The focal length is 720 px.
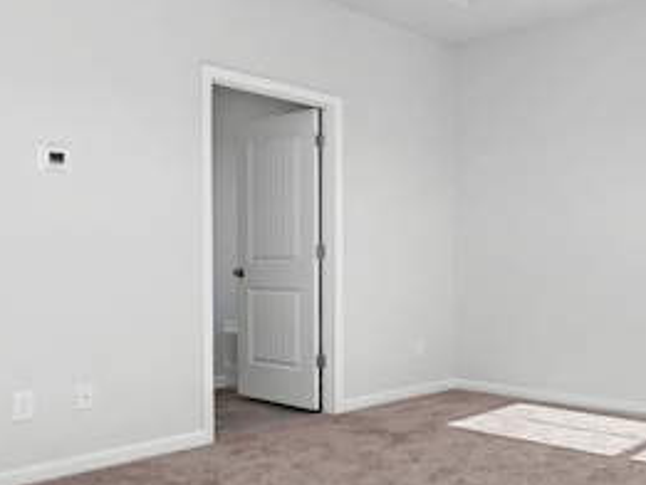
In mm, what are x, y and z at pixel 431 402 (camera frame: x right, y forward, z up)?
(807, 5138, -1156)

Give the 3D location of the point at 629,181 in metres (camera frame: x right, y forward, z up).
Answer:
(2.05, 4.57, 0.41)

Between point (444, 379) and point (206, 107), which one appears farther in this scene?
point (444, 379)

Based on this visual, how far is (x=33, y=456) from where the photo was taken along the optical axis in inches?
141

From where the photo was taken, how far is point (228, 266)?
6.68 m

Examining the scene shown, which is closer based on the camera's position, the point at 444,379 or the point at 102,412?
the point at 102,412

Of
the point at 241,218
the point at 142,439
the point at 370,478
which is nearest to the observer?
the point at 370,478

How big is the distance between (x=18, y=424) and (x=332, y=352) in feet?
6.55

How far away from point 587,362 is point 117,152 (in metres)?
3.22

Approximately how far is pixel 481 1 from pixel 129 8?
221 centimetres

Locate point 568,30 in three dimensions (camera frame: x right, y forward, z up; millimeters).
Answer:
(1748, 4960, 1497)

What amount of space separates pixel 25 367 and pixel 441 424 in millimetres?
2293

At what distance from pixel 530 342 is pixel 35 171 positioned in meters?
3.35

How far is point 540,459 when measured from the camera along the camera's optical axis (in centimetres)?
355

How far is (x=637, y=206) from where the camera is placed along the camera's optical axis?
178 inches

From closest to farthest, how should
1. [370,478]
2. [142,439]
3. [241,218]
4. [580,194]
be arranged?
[370,478]
[142,439]
[580,194]
[241,218]

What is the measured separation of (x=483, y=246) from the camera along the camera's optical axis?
5471mm

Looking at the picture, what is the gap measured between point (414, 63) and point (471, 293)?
5.94 feet

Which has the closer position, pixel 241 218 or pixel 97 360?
pixel 97 360

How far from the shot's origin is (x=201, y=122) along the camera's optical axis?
4249 millimetres

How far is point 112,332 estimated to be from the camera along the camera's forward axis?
3.88 meters

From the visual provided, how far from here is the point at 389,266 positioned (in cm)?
529

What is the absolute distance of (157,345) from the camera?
13.3ft
